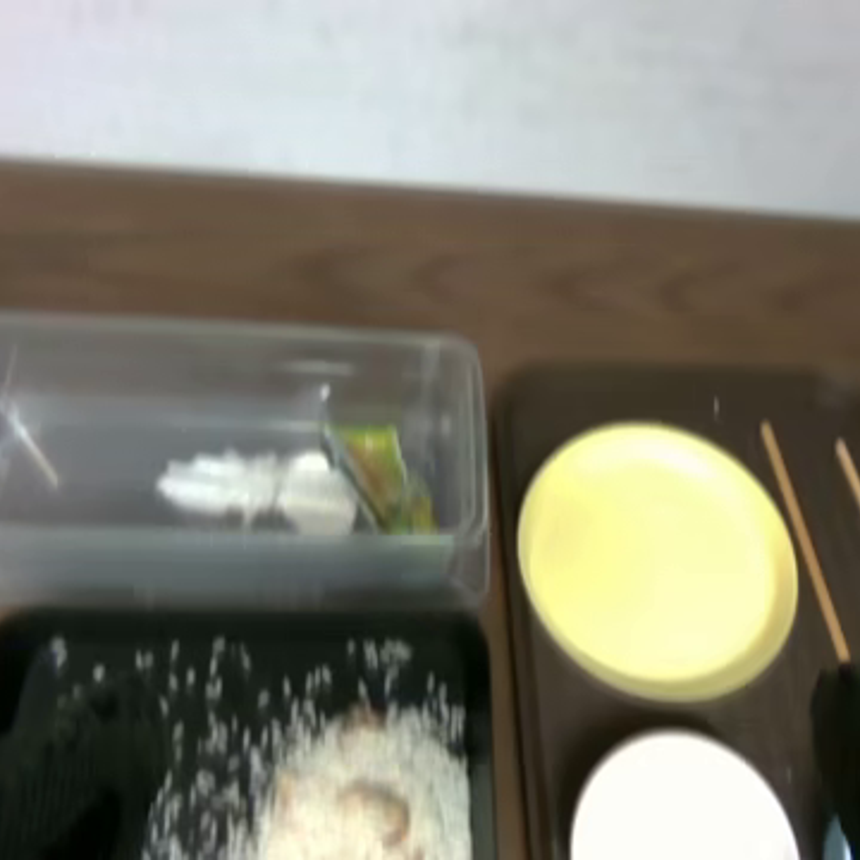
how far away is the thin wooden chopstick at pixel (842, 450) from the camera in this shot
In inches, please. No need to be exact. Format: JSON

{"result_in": 23}

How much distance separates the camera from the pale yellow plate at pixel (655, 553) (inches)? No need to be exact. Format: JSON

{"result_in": 20}

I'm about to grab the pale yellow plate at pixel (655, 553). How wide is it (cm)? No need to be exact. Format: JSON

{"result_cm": 19}

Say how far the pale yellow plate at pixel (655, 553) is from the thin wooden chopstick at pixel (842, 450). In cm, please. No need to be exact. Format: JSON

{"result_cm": 18}

